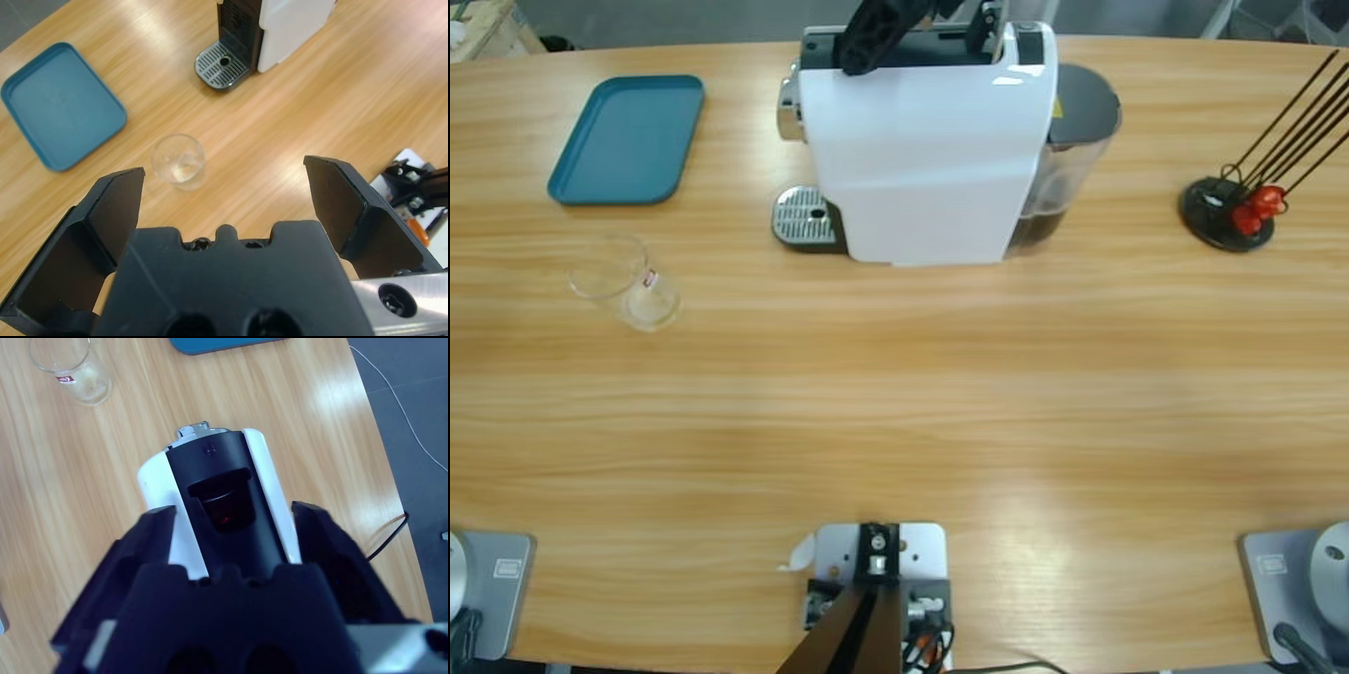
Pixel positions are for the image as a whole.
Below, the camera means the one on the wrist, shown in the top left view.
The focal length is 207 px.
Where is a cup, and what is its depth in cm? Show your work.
Pixel: (178, 159)
Endpoints: (168, 182), (191, 137)
Size in the image = sqrt((191 - 168)^2 + (182 - 137)^2) = 51 px
Real size ≈ 8.7 cm
Depth = focal length * real size / size in the image = 207 * 8.7 / 51 = 35.3 cm
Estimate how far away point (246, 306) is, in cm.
4.2
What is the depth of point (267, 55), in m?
0.346
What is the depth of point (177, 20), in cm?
41.5
